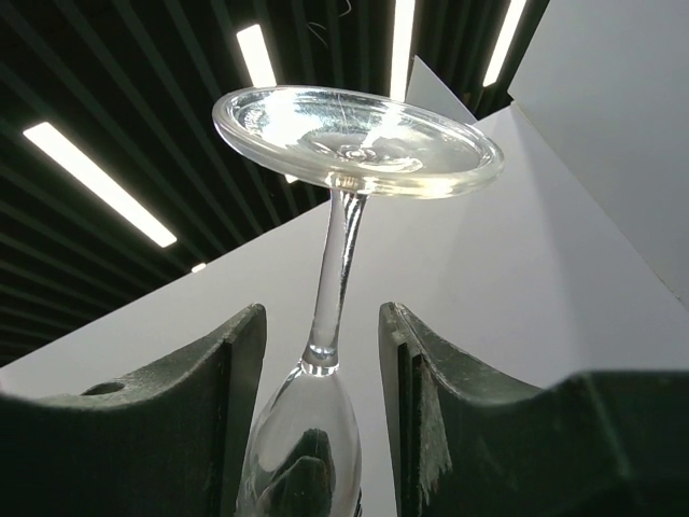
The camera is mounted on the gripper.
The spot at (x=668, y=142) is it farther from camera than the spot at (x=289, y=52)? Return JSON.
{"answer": false}
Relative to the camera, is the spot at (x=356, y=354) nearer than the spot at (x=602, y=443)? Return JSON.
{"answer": false}
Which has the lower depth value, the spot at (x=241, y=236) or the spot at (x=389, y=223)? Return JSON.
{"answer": "spot at (x=389, y=223)"}
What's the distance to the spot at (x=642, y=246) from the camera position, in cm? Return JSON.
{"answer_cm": 65.8}
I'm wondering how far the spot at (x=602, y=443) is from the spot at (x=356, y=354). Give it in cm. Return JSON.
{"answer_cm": 63.5}
